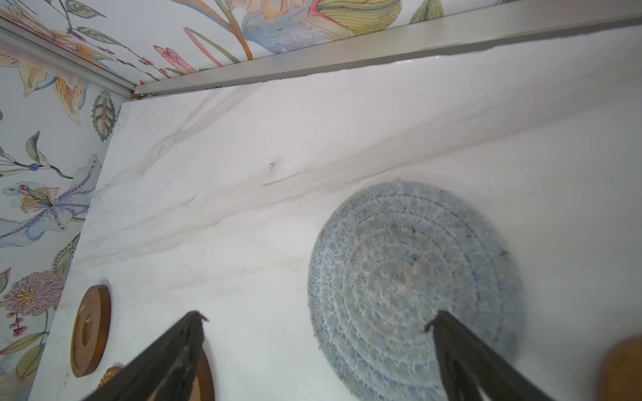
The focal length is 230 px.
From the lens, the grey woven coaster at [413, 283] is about 12.4 cm away.
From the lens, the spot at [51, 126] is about 45.3 cm away.
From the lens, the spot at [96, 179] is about 52.6 cm away.
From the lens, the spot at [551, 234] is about 10.0 cm away.
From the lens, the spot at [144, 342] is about 25.9 cm away.
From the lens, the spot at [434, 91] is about 13.5 cm away.
